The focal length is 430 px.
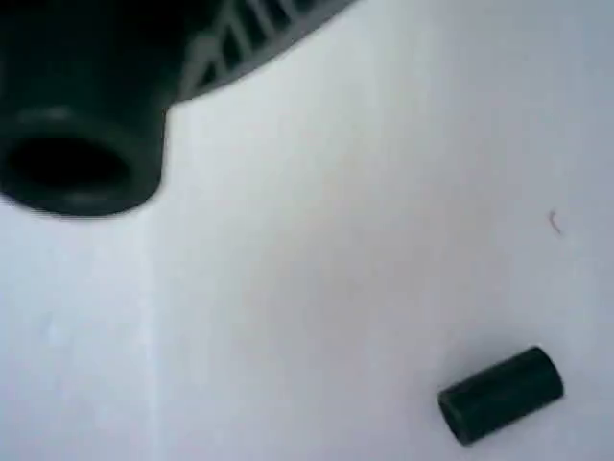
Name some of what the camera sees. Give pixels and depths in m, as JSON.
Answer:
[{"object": "loose black sleeve", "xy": [501, 394], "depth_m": 0.252}]

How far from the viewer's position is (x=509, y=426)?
26.2cm

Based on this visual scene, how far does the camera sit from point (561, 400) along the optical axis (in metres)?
0.26

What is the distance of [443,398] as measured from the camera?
26.1 centimetres

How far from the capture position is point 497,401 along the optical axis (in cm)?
25.1

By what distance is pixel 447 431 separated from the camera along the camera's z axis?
26.3 cm

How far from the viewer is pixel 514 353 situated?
0.877 ft

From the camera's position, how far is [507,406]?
9.84 inches

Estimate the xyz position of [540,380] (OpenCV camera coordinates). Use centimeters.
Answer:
(13.7, 9.0, 25.1)

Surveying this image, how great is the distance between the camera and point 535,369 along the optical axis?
25.4cm
